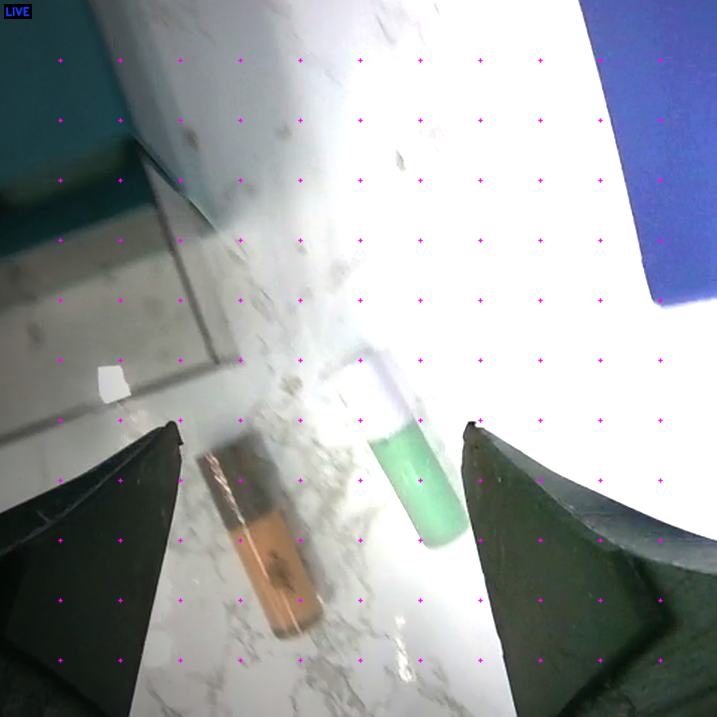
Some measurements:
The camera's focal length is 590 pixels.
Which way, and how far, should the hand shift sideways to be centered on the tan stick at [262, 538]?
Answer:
3 cm left, approximately.
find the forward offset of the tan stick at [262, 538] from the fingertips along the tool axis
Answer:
Around 6 cm forward.
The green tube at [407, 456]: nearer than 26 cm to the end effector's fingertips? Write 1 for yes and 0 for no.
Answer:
1
